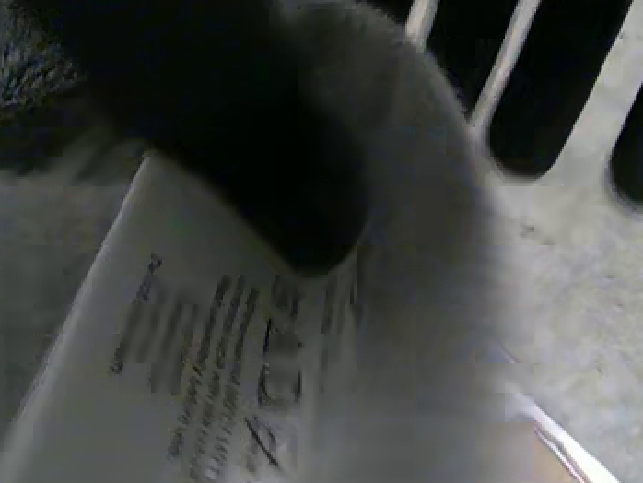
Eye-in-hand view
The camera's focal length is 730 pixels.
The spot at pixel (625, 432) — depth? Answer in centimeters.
58.5 cm.
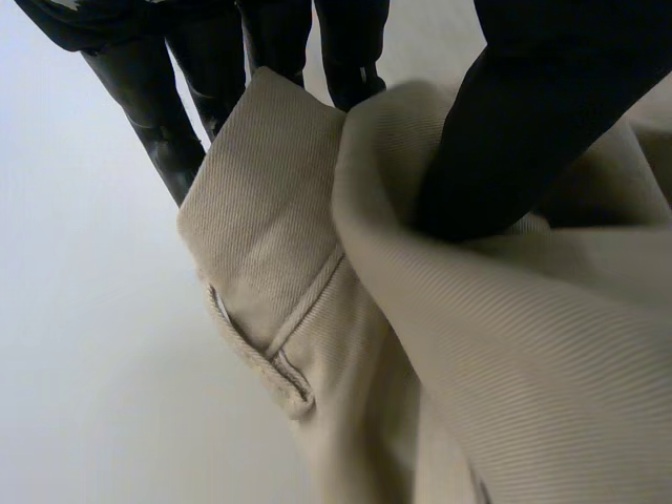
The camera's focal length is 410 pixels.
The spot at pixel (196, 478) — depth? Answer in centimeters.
45.6 cm.
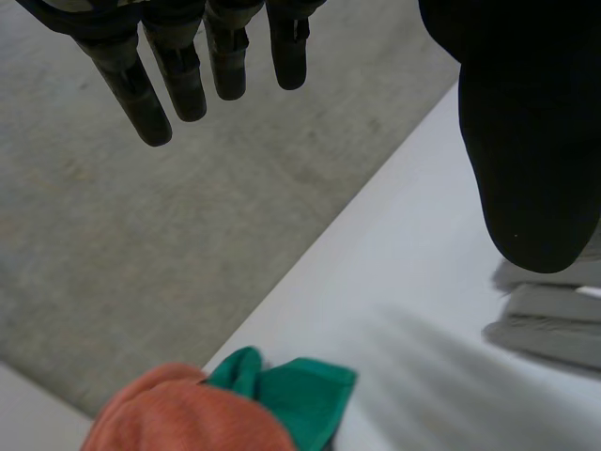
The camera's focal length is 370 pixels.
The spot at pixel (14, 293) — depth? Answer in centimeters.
61.6 cm.
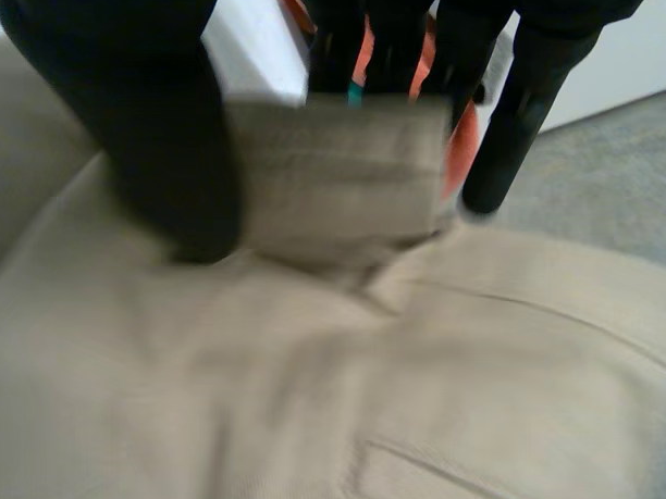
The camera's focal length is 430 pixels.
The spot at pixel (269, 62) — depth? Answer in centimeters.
35.1 cm.
